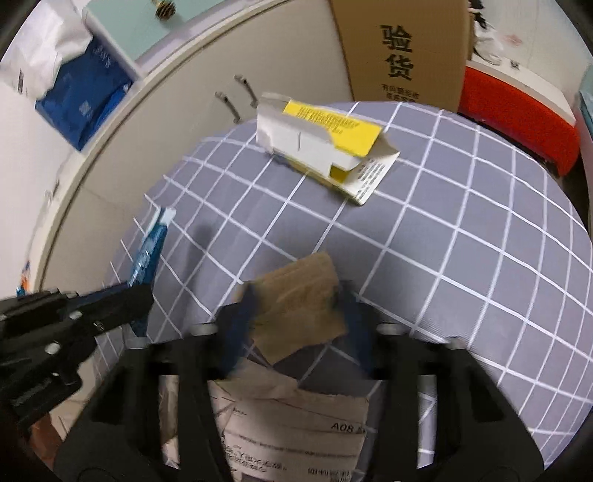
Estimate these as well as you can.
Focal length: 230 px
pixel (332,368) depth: 11 cm
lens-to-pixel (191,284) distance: 16 cm
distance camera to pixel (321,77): 69 cm
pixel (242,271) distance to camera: 15 cm
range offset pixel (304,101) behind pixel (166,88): 35 cm
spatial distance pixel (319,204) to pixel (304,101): 67 cm
